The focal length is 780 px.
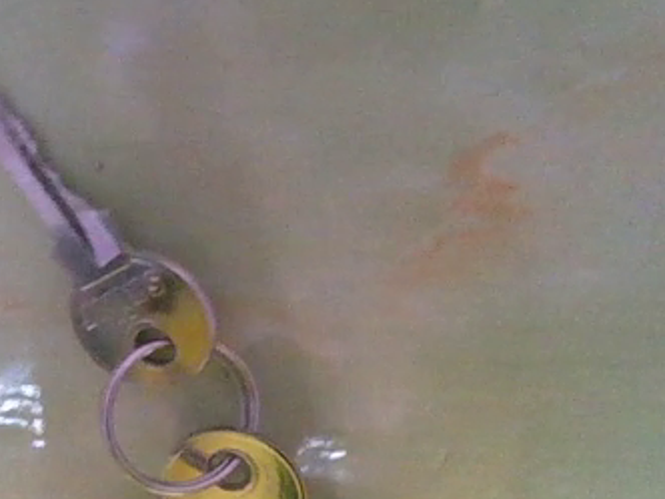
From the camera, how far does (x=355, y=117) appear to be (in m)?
0.07

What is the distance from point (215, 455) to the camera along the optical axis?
8.2cm

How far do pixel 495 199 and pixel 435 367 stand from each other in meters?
0.02

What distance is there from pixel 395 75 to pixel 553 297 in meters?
0.03

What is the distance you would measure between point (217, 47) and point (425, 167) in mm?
21

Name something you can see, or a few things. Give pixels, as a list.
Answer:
- ring [107, 417]

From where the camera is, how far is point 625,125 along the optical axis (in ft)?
0.24

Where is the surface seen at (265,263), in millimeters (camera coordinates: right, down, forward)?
(-7, 1, 76)

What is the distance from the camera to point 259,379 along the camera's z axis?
0.265 ft

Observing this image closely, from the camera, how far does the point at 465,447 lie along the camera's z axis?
8.4cm

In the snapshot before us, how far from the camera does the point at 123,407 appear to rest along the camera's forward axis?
0.08 meters

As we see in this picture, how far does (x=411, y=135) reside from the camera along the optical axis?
7.2cm

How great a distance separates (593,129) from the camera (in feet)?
0.24

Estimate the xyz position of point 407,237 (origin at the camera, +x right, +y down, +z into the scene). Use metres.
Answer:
(0.007, -0.001, 0.076)
